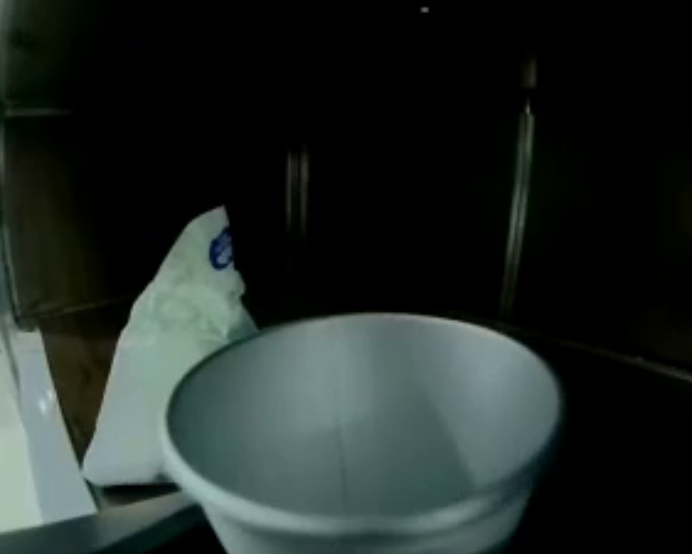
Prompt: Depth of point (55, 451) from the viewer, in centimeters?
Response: 15.9 centimeters.

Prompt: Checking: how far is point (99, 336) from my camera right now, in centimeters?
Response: 31.2 centimeters.

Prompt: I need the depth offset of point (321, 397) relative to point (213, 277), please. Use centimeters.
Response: -10.4 centimeters.

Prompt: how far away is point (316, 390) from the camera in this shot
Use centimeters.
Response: 9.1 centimeters.

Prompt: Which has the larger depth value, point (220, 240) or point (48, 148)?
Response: Point (48, 148).

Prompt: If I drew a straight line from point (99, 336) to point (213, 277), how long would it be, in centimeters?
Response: 20.4 centimeters.

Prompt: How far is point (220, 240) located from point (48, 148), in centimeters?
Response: 31.1 centimeters.

